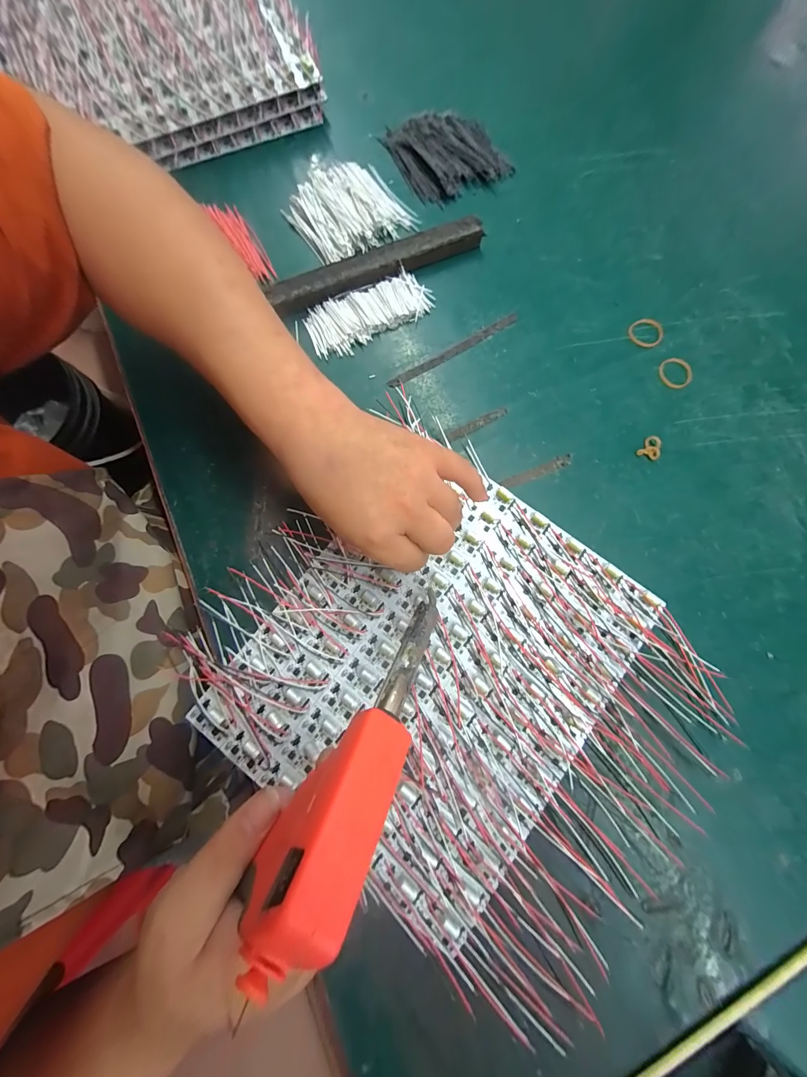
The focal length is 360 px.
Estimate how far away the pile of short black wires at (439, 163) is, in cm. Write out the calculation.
Edges: (407, 118), (459, 196)
Real size ≈ 9.5 cm
Size in pixels = √((459 − 407)² + (196 − 118)²) = 94 px
Depth = focal length × real size ÷ size in pixels = 360 × 9.5 ÷ 94 = 36.4 cm
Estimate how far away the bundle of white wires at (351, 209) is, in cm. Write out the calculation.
Edges: (312, 156), (387, 243)
Real size ≈ 11.3 cm
Size in pixels = √((387 − 312)² + (243 − 156)²) = 115 px
Depth = focal length × real size ÷ size in pixels = 360 × 11.3 ÷ 115 = 35.4 cm
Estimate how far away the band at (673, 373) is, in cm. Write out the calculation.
Edges: (657, 373), (692, 373)
Real size ≈ 3.2 cm
Size in pixels = 692 − 657 = 35 px
Depth = focal length × real size ÷ size in pixels = 360 × 3.2 ÷ 35 = 32.9 cm
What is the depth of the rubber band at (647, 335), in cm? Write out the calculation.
Edges: (627, 333), (664, 333)
Real size ≈ 3.5 cm
Size in pixels = 664 − 627 = 37 px
Depth = focal length × real size ÷ size in pixels = 360 × 3.5 ÷ 37 = 34.1 cm
